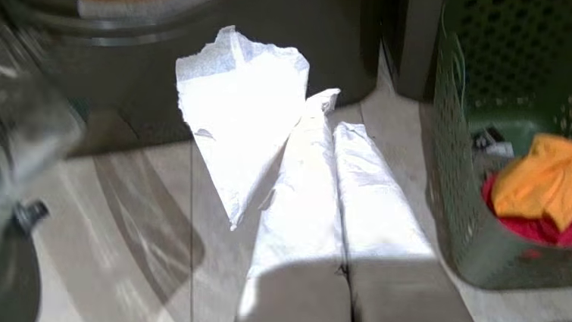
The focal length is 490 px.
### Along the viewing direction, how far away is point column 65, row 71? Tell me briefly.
The distance from the camera to point column 65, row 71 is 718 mm.

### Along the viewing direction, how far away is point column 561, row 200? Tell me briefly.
The distance from the camera to point column 561, row 200 is 588 mm.

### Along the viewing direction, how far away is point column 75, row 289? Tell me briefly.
The distance from the camera to point column 75, row 289 is 784 mm.

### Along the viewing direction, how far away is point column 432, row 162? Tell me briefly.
The distance from the camera to point column 432, row 162 is 839 mm.

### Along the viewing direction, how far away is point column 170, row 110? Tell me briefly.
The distance from the camera to point column 170, row 110 is 826 mm.

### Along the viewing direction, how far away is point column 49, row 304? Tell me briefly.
The distance from the camera to point column 49, row 304 is 778 mm.

